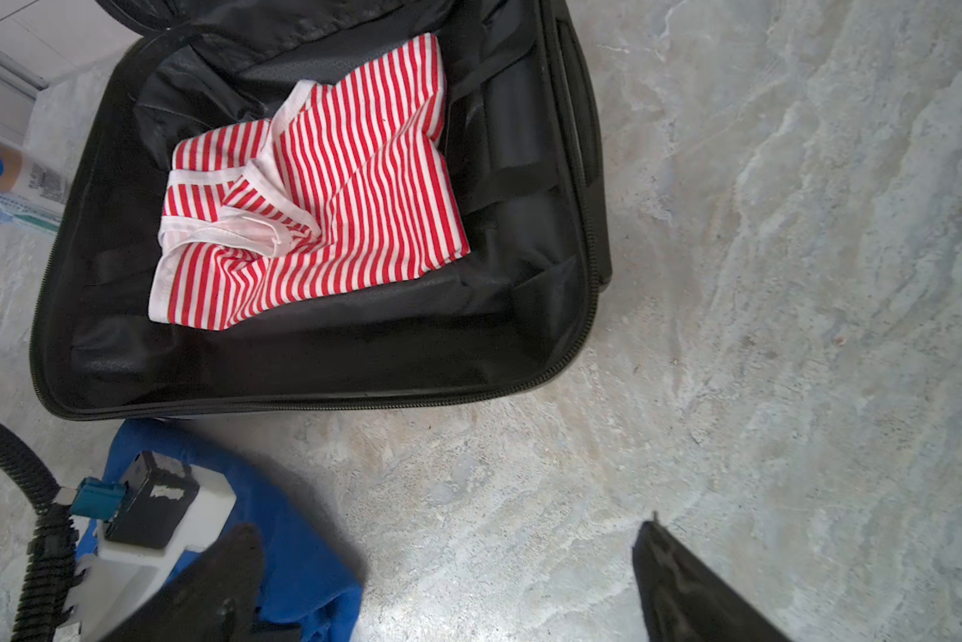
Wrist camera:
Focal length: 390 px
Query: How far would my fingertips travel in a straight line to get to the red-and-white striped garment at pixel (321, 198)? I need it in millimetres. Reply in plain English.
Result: Distance from the fingertips to the red-and-white striped garment at pixel (321, 198): 311 mm.
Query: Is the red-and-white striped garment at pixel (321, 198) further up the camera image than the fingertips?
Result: Yes.
